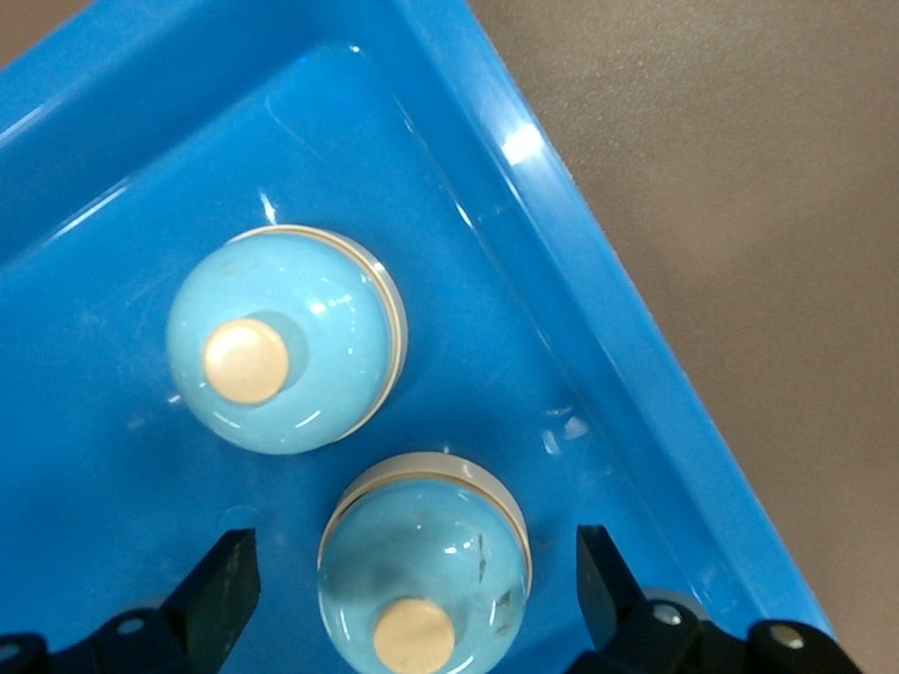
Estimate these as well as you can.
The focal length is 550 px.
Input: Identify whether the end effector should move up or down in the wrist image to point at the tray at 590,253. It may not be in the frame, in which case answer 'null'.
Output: up
